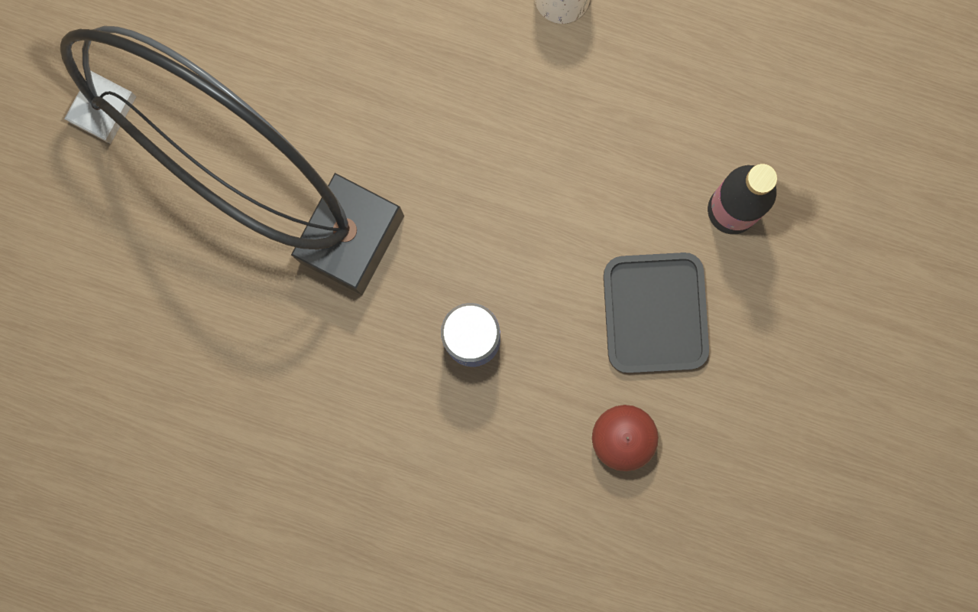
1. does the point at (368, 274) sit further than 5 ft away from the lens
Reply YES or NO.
YES
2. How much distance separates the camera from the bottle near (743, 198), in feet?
5.8 ft
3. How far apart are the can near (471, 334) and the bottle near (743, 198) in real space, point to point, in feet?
1.1 ft
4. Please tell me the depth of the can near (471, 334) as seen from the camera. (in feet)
6.0 ft
